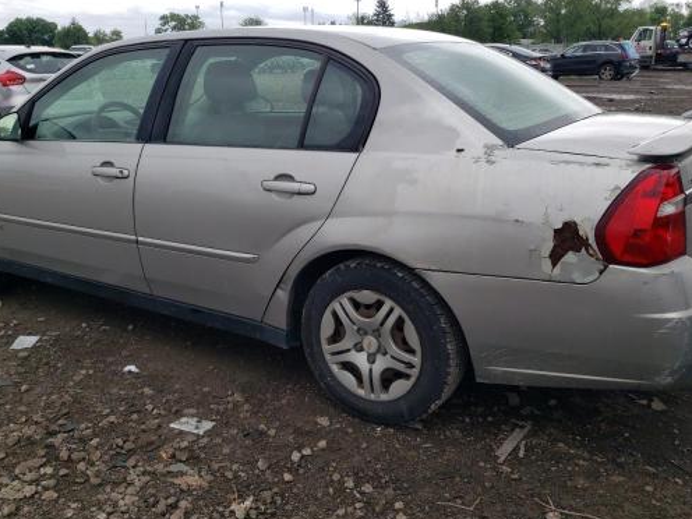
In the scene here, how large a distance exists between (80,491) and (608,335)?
1980 millimetres

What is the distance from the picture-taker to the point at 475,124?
268 cm

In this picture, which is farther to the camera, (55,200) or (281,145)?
(55,200)

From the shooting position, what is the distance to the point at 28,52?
11080 millimetres

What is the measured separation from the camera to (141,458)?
2.83 m

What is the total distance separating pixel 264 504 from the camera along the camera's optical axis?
2544 mm

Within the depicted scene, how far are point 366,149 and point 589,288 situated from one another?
3.25ft

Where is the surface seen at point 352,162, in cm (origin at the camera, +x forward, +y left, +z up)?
(283, -2, 38)

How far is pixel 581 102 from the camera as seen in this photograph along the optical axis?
349 centimetres

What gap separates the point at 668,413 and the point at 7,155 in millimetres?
3634

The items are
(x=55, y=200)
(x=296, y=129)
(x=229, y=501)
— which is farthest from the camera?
(x=55, y=200)

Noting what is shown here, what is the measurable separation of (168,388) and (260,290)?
0.71 metres

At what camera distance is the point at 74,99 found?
12.7ft

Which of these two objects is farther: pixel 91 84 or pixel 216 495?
pixel 91 84

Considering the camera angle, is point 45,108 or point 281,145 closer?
point 281,145

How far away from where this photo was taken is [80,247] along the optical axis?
3.75 metres

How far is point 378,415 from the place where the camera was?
9.72ft

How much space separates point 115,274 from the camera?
3.67 metres

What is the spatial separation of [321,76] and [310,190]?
1.73 ft

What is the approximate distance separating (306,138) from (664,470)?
1.90 m

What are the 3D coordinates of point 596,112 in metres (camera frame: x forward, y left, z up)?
(3.39, -1.17, 0.69)

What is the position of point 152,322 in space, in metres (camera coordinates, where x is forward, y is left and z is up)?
(4.13, 1.13, -0.37)

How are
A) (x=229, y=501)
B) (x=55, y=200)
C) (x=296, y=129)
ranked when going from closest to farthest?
1. (x=229, y=501)
2. (x=296, y=129)
3. (x=55, y=200)
